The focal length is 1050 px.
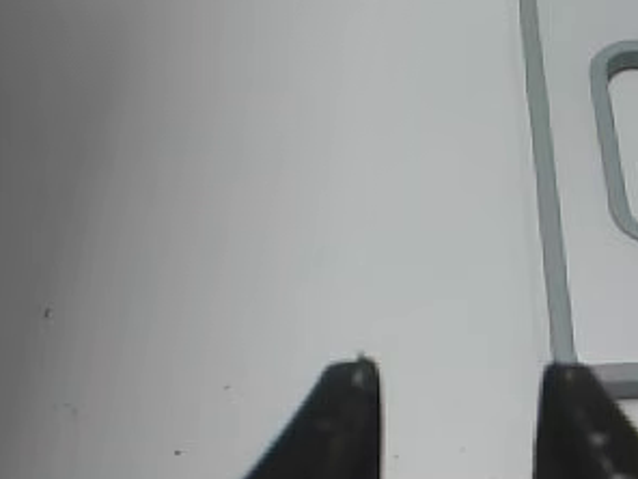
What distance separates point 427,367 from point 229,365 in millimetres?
73

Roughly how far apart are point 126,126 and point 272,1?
9.7cm

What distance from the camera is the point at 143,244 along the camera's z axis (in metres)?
0.44

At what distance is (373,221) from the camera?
0.43m

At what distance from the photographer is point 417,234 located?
1.382 ft

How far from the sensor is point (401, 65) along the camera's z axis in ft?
1.56

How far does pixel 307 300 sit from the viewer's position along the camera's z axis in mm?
411

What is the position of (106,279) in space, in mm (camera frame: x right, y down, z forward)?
(-83, 15, 433)

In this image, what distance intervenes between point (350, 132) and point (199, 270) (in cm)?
8.9

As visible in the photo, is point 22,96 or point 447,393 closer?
point 447,393

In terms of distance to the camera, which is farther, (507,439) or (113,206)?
(113,206)

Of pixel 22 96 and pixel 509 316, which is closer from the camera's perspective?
pixel 509 316

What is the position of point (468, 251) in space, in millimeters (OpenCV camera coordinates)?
(59, 5, 412)

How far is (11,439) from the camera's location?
39.9 centimetres

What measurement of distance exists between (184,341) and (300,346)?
0.146ft

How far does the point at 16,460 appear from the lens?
0.39 metres

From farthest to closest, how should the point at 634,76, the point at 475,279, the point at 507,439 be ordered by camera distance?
the point at 634,76, the point at 475,279, the point at 507,439

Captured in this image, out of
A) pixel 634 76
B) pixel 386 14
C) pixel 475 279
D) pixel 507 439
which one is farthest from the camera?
pixel 386 14

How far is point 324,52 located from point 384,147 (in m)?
0.07

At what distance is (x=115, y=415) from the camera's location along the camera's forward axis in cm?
39.7

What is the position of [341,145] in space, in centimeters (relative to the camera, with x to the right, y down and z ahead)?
(1.0, -4.0, 45.5)

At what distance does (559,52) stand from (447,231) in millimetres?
107

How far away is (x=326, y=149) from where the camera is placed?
45.5 centimetres
